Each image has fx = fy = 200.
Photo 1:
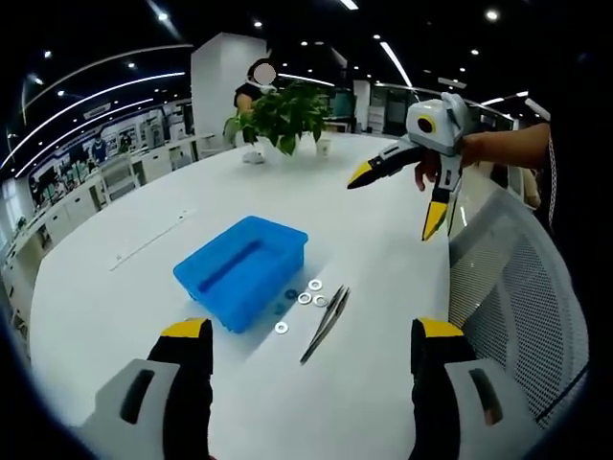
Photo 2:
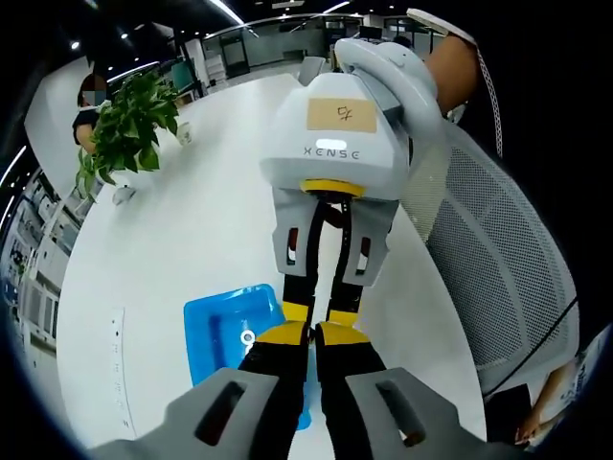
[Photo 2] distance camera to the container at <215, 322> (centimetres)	23.9
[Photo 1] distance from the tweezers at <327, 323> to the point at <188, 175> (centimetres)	85.8
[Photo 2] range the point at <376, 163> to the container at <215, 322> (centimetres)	27.9
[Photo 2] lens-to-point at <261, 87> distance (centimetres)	98.3
